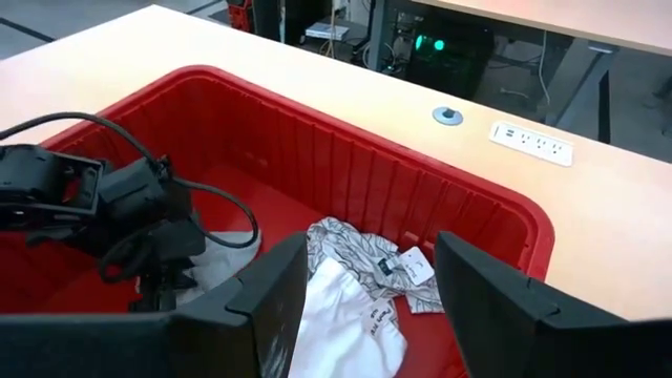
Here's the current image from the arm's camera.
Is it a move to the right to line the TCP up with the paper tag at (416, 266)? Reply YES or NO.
YES

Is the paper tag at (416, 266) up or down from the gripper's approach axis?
It's down in the gripper's frame.

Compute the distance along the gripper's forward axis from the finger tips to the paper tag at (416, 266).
33.7 centimetres along the approach axis.

